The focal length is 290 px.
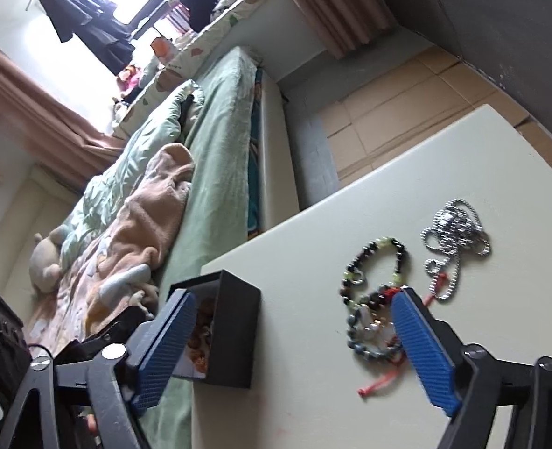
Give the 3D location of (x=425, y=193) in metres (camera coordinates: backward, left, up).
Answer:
(-0.241, -0.139, 0.029)

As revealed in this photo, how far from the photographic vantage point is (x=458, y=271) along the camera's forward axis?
188 millimetres

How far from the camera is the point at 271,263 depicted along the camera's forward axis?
0.34 meters

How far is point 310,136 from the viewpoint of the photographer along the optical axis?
124.4 cm

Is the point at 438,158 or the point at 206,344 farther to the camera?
the point at 206,344

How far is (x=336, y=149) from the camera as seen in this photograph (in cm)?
108.6

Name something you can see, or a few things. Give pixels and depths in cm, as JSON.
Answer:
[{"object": "bed", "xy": [218, 156], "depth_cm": 66.0}, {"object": "bench", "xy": [521, 184], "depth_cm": 17.2}]

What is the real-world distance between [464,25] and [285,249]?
37.80 inches

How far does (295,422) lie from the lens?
21.0 cm

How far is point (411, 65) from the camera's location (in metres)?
1.03

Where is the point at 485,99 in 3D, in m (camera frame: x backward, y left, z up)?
(-0.692, -0.685, 0.407)

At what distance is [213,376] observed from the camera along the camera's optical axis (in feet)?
0.76

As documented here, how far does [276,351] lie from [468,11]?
0.99m

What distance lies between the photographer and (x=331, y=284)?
0.27 meters

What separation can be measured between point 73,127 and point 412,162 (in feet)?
7.23

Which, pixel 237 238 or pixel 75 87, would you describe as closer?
pixel 237 238

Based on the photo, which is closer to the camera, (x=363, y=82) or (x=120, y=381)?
(x=120, y=381)

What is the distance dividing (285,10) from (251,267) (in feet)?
5.03
